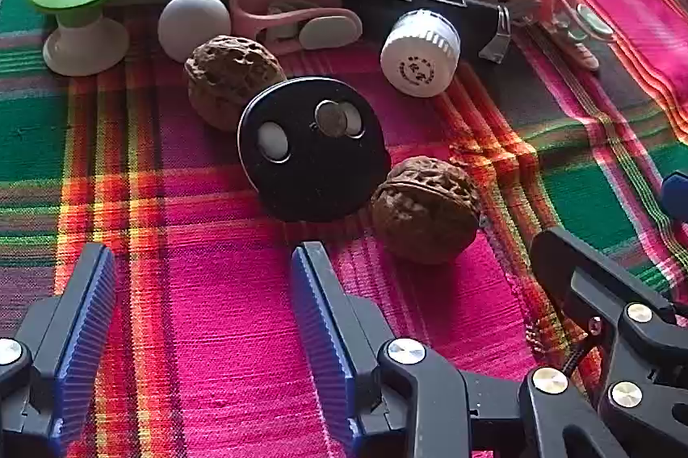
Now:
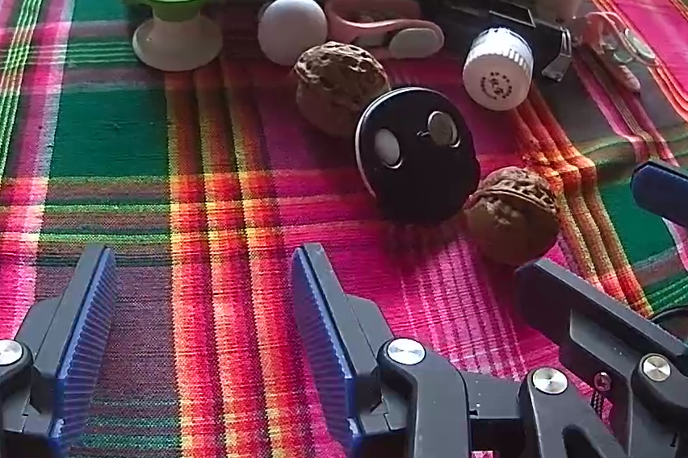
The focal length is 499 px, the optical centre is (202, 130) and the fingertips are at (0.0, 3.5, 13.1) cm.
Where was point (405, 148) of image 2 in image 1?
[295, 141]
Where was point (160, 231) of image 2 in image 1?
[48, 233]
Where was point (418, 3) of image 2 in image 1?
out of view
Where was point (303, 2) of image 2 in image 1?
out of view
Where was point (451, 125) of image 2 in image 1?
[350, 115]
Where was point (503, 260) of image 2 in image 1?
[410, 257]
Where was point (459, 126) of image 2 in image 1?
[364, 115]
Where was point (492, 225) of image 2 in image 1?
[393, 220]
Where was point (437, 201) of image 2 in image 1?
[335, 196]
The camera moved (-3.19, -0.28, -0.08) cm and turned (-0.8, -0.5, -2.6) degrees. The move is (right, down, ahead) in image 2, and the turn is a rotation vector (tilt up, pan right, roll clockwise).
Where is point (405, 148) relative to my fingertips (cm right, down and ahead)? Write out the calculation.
Same point in image 1: (295, 141)
Lens distortion: too large to triangulate
Depth by eye: about 13.3 cm
Right of the camera: about 5.8 cm
Down from the camera: about 0.5 cm
From the fingertips = (right, down, depth) - fingertips = (5.8, 0.5, 13.3) - (0.0, 3.5, 13.1) = (5.8, -3.0, 0.2) cm
Between the fingers? no
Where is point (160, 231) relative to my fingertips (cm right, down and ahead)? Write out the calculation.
Same point in image 1: (48, 233)
Lens distortion: small
With the camera's turn undone = (48, 233) rotated by (0.8, 0.5, 2.6) degrees = (49, 219)
Parallax in x = 49 - 160 = -111 px
Pixels from centre = 49 - 202 = -153 px
Depth = (focal length * move right - pixels from centre * move ahead) / parallax = (499 * (-3.19) - (-153) * (-0.08)) / (-111) = (-1591.81 - 12.24) / (-111) = -1604.05 / (-111) = 14.5 cm
Right of the camera = (x - centre x) * depth / focal length = (160 - 202) * 14.5 / 499 = -1.2 cm
Down from the camera = (y - centre y) * depth / focal length = (231 - 130) * 14.5 / 499 = 2.9 cm
From the fingertips = (right, down, depth) - fingertips = (-1.2, 2.9, 14.5) - (0.0, 3.5, 13.1) = (-1.2, -0.6, 1.4) cm
Between the fingers? maybe
